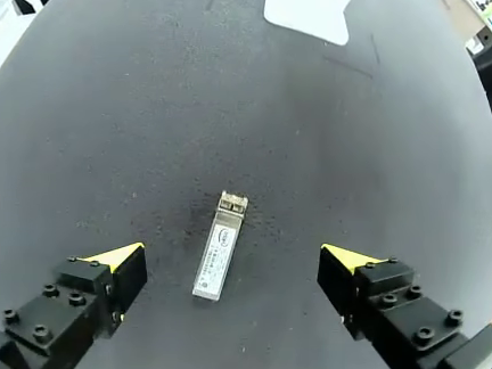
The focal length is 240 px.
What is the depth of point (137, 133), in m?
0.133
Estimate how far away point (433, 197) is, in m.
0.153
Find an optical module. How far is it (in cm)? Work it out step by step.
Position in the image: (222, 246)
Edges: (206, 242), (234, 251)
Size in the image = sqrt((234 - 206)^2 + (251 - 242)^2) = 29 px
Actual size ≈ 1.4 cm
Depth = focal length * actual size / size in the image = 240 * 1.4 / 29 = 11.6 cm
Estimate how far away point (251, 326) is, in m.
0.110
